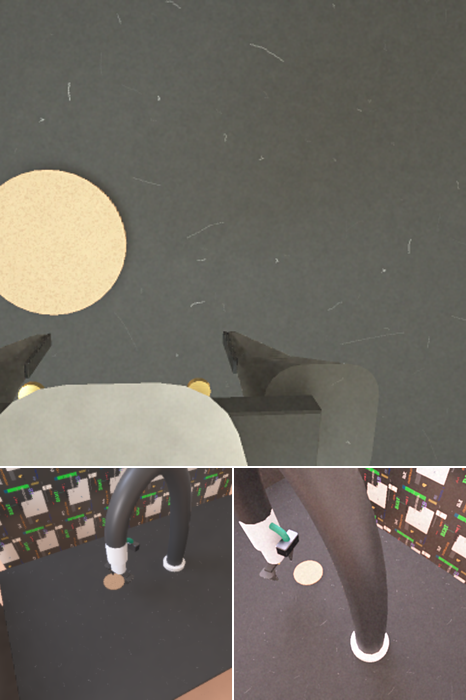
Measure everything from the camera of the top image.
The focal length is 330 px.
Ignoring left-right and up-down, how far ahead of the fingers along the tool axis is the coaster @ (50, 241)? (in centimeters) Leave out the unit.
7.7
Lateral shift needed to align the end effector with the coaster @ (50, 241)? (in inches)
2.2 left
